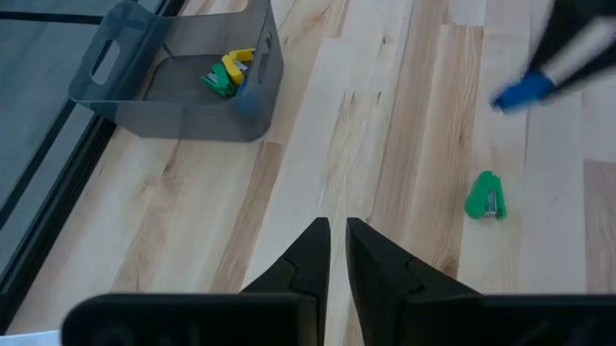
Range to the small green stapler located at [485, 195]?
0.254 metres
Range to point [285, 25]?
0.396 metres
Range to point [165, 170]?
0.344 metres
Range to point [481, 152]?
0.283 metres
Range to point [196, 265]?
0.295 metres
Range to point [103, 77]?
0.356 metres
